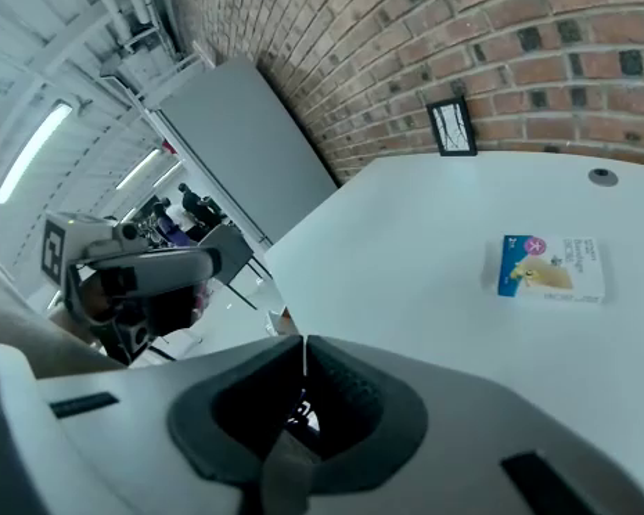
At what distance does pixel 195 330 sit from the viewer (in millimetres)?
2253

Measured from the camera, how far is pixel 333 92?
67.4 centimetres

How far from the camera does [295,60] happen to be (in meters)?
0.64

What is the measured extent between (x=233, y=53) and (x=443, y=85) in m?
1.28

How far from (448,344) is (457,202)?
0.29m

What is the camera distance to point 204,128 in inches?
30.13

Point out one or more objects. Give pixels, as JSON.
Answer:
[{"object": "packet", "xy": [550, 269]}]

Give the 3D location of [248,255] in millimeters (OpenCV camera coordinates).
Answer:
(-643, -12, 1774)

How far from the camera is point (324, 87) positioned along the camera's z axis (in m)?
0.68

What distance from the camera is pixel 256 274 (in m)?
2.39

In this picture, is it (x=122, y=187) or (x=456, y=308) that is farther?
(x=122, y=187)

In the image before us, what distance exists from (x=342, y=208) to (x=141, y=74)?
2686mm

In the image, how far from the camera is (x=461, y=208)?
1.196 feet

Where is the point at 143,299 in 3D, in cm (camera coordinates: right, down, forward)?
(-17.1, 4.5, 16.4)

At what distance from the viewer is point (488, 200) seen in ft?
1.09

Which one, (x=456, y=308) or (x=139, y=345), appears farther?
(x=456, y=308)

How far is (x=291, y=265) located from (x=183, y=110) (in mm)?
873

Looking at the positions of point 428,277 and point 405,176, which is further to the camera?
point 405,176
